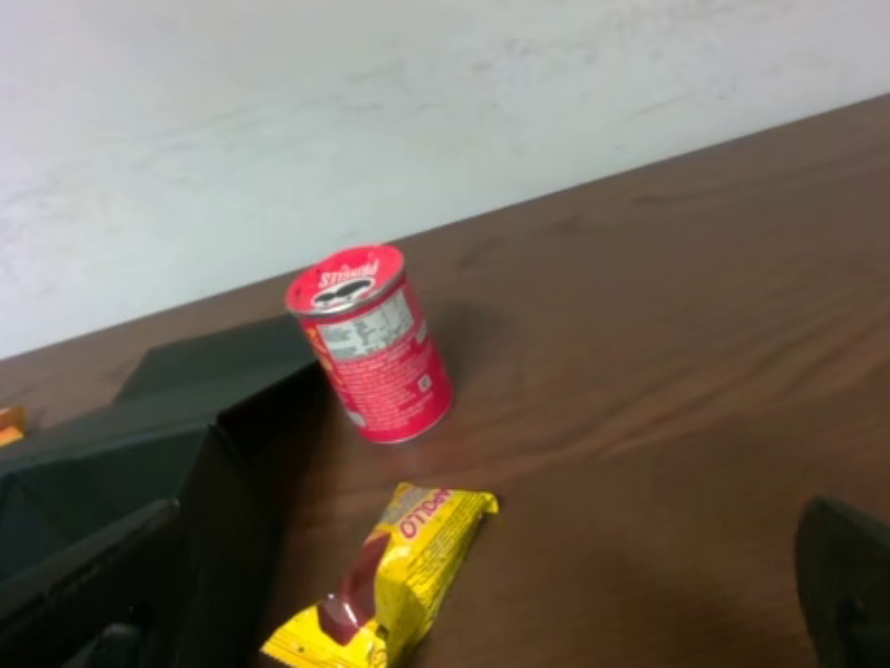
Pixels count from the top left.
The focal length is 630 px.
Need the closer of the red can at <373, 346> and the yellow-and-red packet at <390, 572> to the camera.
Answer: The yellow-and-red packet.
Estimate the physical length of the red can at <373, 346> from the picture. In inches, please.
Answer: 4.7 inches.
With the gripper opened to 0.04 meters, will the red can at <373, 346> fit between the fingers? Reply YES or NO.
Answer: NO.
